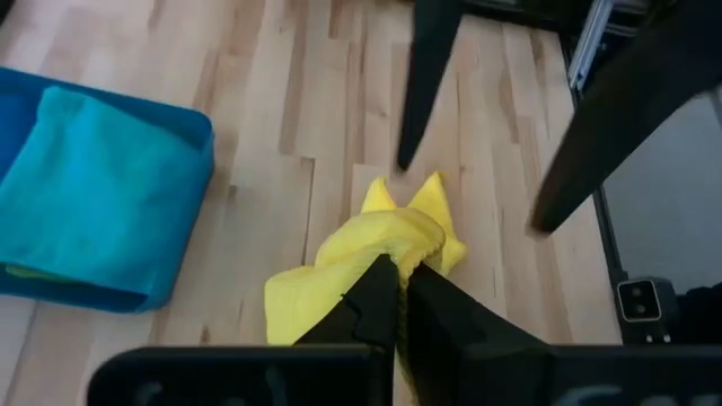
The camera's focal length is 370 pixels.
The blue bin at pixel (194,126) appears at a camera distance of 34.8 cm.
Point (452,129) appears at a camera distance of 46.8 cm.
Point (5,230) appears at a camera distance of 28.4 cm.
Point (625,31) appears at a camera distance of 57.6 cm.
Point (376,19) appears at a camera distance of 51.1 cm.
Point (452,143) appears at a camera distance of 46.0 cm.
